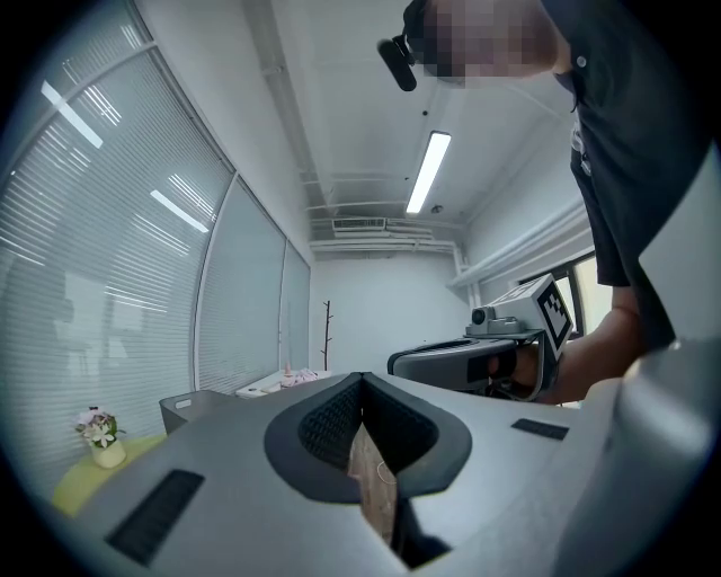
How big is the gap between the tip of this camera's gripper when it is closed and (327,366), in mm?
2946

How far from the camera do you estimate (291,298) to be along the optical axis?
84.74 inches

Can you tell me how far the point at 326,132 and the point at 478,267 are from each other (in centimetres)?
276.9

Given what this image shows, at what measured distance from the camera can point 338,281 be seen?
3.132 metres

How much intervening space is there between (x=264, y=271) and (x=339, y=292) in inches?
65.68

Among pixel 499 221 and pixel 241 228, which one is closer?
pixel 241 228

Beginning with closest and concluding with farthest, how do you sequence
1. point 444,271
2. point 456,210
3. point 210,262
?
point 210,262 → point 456,210 → point 444,271

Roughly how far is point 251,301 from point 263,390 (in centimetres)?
72.5

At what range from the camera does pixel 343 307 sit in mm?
2998

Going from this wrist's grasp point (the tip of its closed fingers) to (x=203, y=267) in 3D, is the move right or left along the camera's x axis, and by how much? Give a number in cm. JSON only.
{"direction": "left", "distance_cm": 94.1}

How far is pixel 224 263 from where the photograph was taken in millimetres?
994

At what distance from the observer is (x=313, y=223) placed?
3057 millimetres

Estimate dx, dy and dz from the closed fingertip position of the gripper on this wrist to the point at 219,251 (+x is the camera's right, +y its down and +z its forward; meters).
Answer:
(-0.950, -0.307, 0.828)

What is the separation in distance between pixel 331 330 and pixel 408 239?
208.8 cm

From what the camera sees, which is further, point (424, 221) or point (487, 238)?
point (424, 221)

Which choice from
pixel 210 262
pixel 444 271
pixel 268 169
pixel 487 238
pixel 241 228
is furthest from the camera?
pixel 444 271

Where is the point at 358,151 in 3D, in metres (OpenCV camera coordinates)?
(-0.014, -1.838, 1.901)

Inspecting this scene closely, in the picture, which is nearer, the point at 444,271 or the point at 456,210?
the point at 456,210

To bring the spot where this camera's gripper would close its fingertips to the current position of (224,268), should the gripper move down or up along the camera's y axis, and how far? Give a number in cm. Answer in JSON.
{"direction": "up", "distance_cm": 19.8}

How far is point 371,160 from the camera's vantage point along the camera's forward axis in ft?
6.667

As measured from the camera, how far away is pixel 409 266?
10.699 ft

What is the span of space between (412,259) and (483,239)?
4.494 feet

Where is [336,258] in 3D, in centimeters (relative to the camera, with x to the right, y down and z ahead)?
(-46.0, -60.6, 327.0)

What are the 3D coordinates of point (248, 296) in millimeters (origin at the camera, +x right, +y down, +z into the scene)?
(-923, 61, 1266)

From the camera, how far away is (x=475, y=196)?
7.843ft

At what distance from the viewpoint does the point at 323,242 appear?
9.679ft

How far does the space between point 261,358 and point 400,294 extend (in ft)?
8.024
